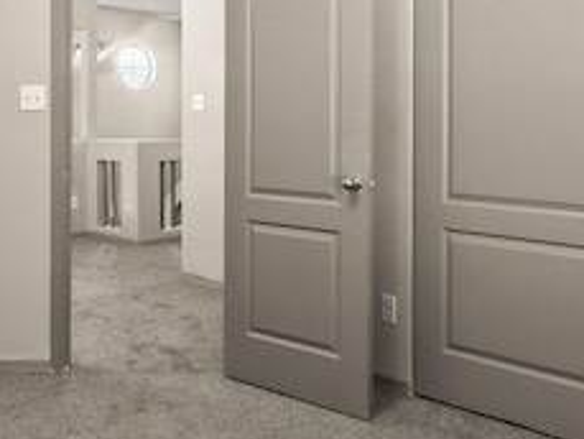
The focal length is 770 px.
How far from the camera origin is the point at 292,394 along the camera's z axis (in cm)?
321

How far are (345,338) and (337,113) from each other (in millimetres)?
853

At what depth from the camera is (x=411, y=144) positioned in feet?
10.3

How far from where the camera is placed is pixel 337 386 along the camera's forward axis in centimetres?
305

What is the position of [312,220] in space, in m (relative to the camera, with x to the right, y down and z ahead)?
(0.07, -0.01, 3.09)

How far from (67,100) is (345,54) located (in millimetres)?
1273

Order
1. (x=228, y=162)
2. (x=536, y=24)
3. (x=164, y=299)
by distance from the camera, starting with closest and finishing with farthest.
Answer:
(x=536, y=24), (x=228, y=162), (x=164, y=299)

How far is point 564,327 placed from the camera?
2.82m

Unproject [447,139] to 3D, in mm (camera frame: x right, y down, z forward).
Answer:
(592, -321, 3011)

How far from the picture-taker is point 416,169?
312cm

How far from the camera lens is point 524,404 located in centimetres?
294

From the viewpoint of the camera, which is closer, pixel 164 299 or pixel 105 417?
pixel 105 417

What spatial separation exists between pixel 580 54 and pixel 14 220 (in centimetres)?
238

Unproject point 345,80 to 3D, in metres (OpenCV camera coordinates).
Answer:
(0.20, -0.54, 2.92)

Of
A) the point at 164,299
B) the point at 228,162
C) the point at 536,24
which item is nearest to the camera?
the point at 536,24

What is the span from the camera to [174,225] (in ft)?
23.2

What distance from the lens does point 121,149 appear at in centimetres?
691

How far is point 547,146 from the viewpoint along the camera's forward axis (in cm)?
277

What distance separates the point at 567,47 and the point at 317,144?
38.0 inches

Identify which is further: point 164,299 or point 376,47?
point 164,299

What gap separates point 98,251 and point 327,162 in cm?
379

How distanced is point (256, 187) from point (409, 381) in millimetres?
1009

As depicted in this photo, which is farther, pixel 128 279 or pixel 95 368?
pixel 128 279
